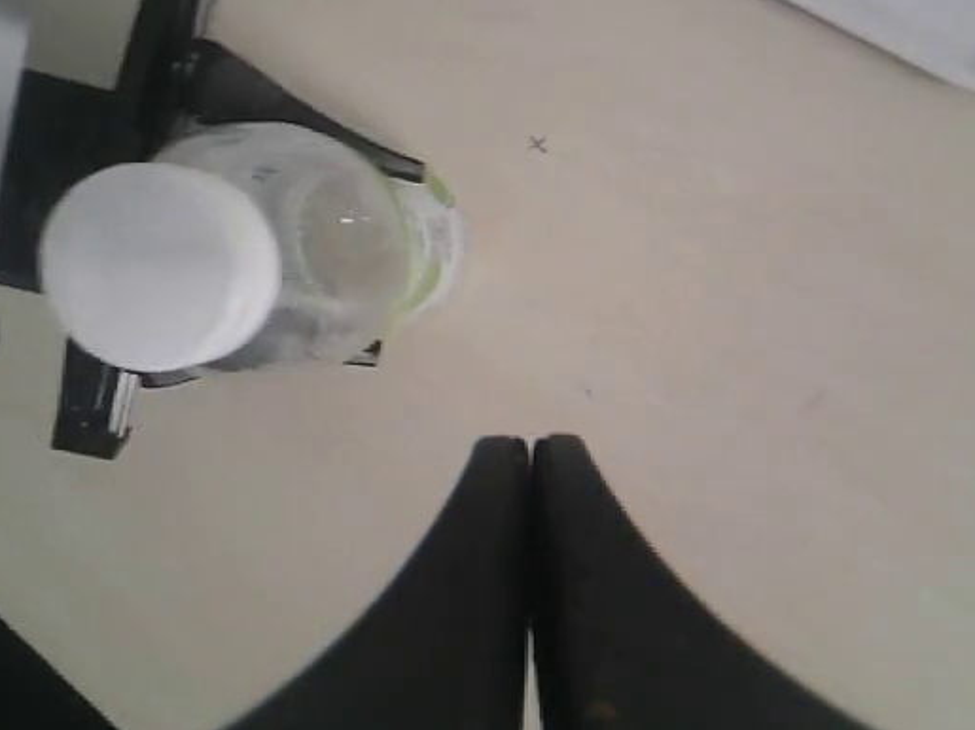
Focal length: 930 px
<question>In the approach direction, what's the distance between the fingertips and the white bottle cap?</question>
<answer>6.5 centimeters</answer>
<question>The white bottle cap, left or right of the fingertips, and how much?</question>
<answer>Left by 6.9 centimeters</answer>
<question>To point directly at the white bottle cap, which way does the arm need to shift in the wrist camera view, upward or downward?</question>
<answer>Up</answer>
